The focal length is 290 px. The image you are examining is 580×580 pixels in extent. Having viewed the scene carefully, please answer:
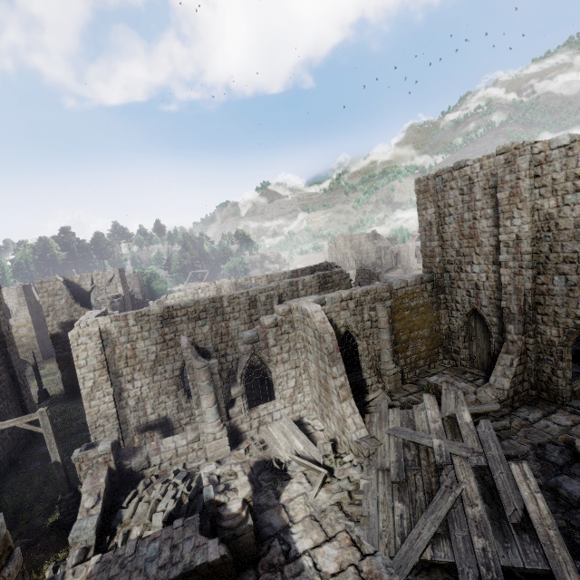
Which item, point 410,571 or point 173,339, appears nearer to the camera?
point 410,571

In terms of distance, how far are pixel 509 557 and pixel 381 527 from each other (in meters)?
3.15

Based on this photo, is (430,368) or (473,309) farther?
(430,368)

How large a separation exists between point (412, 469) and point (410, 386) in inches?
296

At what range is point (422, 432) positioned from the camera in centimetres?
1070

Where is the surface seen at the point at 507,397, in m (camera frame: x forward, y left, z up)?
(13.69, -10.29, -5.07)

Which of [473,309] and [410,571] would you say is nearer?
[410,571]

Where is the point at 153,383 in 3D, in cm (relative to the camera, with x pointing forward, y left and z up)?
(1588, 747, -514)

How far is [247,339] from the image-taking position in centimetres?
1382

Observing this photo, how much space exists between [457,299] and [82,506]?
66.5ft

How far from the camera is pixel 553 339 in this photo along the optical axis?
13.2 m

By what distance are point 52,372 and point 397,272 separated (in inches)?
2803

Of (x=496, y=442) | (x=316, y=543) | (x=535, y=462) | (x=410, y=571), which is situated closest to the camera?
(x=410, y=571)

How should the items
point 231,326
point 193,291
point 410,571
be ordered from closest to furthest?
1. point 410,571
2. point 231,326
3. point 193,291

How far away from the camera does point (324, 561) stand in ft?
27.0

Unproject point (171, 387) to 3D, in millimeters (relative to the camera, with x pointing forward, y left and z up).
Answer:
(16234, 6621, -5454)

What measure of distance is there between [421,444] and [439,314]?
1023 centimetres

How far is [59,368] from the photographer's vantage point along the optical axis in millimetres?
25438

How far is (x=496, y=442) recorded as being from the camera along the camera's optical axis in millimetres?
9414

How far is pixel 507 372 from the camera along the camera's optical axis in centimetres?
1388

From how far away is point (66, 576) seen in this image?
7855 mm

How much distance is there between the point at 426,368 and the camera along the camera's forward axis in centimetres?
1842

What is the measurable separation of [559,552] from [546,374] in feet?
30.7
